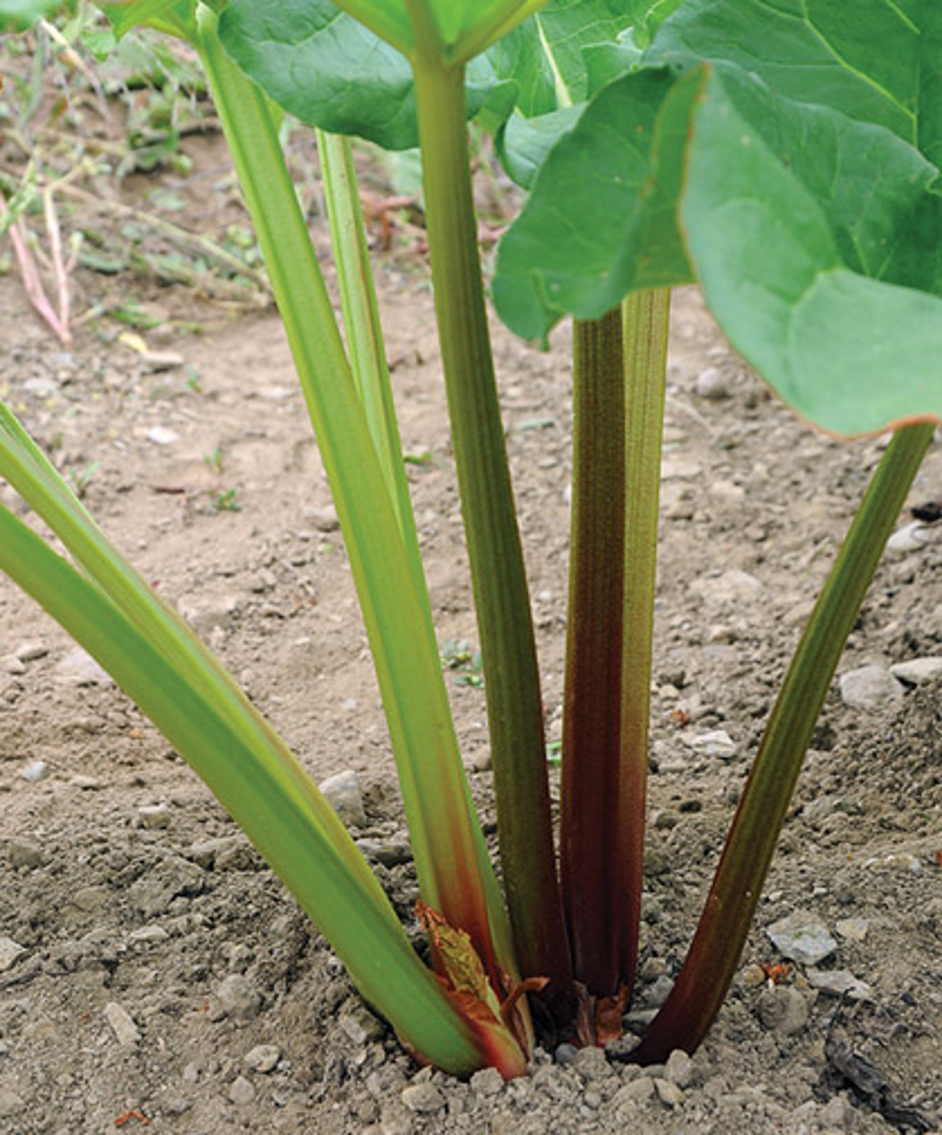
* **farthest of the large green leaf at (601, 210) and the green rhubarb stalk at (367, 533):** green rhubarb stalk
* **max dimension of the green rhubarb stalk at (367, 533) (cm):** 29.2
